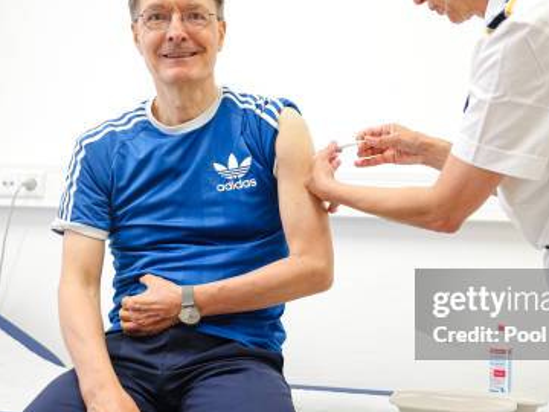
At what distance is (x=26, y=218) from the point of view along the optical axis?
242 cm

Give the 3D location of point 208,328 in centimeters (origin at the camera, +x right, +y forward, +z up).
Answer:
(-12, 127, -23)

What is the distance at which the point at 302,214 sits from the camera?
128 cm

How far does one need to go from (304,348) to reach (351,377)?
0.58ft

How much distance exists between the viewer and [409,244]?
2088 mm

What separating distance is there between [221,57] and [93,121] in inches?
20.1

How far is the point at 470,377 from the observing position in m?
2.01

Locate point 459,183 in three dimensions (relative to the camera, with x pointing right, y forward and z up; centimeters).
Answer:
(27, 97, 3)

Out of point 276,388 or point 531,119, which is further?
point 276,388

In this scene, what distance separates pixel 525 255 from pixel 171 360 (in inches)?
49.2

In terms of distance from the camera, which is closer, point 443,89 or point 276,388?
point 276,388

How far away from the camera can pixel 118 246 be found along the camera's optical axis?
1.39 meters

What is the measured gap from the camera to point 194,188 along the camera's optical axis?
1.33 m

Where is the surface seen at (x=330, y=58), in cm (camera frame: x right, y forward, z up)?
(19, 221, 49)

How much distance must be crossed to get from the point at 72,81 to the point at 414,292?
140 centimetres

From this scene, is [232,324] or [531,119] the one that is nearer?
[531,119]

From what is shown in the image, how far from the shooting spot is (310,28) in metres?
2.23

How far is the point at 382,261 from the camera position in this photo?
210 cm

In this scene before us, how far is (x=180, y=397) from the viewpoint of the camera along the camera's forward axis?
122 cm

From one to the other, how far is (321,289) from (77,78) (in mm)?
1517

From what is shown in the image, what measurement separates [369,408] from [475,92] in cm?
88

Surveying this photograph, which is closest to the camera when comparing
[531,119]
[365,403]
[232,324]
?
[531,119]

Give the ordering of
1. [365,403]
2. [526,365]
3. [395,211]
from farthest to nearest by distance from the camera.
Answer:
1. [526,365]
2. [365,403]
3. [395,211]
